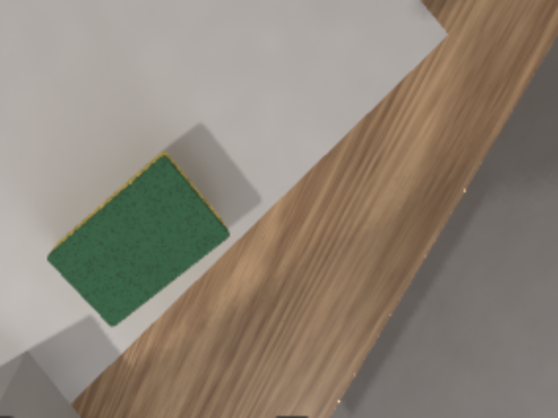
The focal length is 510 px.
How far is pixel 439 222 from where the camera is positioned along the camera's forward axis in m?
0.357

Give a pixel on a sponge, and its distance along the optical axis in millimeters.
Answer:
(138, 240), 283 millimeters

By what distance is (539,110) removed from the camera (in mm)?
906

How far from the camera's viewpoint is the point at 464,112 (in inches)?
13.58

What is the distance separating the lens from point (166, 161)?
278 mm

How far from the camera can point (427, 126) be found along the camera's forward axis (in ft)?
1.121

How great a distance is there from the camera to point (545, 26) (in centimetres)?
34.4
